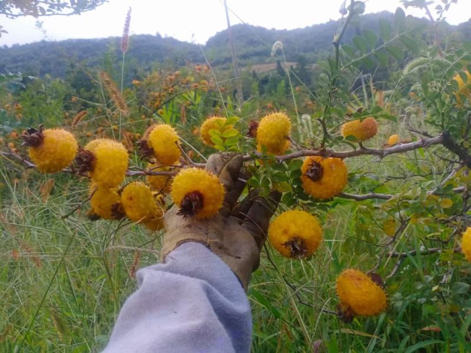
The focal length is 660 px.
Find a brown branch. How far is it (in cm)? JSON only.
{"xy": [357, 152], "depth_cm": 54.3}
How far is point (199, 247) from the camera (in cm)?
51.8
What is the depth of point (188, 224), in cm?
53.9
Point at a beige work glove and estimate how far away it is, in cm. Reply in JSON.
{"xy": [227, 224], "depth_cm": 57.8}
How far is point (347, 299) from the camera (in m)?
0.539
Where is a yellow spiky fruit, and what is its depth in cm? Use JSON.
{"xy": [295, 234], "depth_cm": 52.2}
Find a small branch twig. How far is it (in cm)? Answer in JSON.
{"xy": [365, 196], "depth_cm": 58.8}
